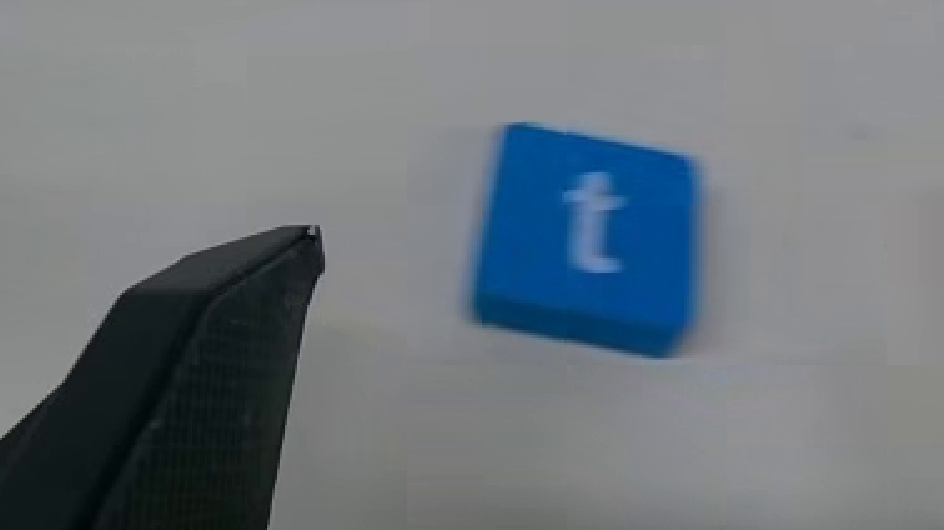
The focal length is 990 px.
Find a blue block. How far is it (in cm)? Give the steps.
Position in the image: (593, 238)
Edges: (487, 220), (695, 260)
Apparent span = √((695 - 487)² + (260 - 220)²) = 212 px
Physical span ≈ 3.0 cm
Depth = focal length · physical span / apparent span = 990 · 3.0 / 212 = 14.0 cm
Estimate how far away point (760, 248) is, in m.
0.154
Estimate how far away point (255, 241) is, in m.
0.097
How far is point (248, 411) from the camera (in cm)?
8.1
